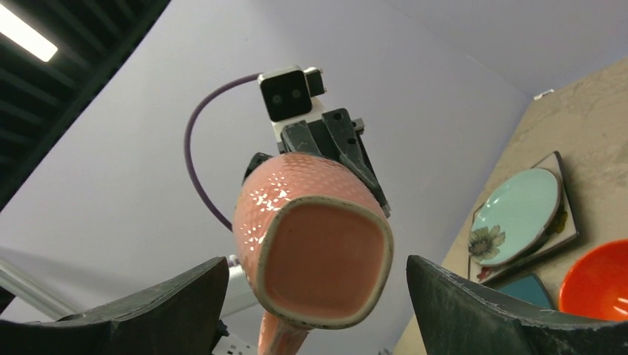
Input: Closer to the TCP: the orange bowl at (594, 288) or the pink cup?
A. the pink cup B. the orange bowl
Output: A
